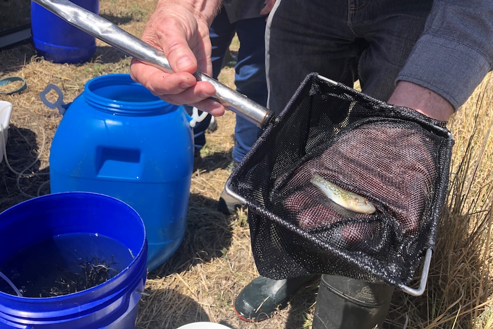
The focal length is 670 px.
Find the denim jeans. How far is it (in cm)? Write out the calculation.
Position in the image: (242, 74)
Endpoints: (235, 159), (242, 19)
Apparent size = sqrt((242 - 235)**2 + (159 - 19)**2) = 140 px
Real size ~ 48.4 cm
Distance = focal length * real size / apparent size = 670 * 48.4 / 140 = 231.6 cm
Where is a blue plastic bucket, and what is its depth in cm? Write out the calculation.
Position in the image: (128, 156)
Endpoints: (84, 89), (182, 238)
Apparent size = sqrt((182 - 84)**2 + (238 - 89)**2) = 178 px
Real size ~ 50.1 cm
Distance = focal length * real size / apparent size = 670 * 50.1 / 178 = 188.6 cm
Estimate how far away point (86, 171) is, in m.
1.847
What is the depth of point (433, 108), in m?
1.403
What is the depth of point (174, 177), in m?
1.907
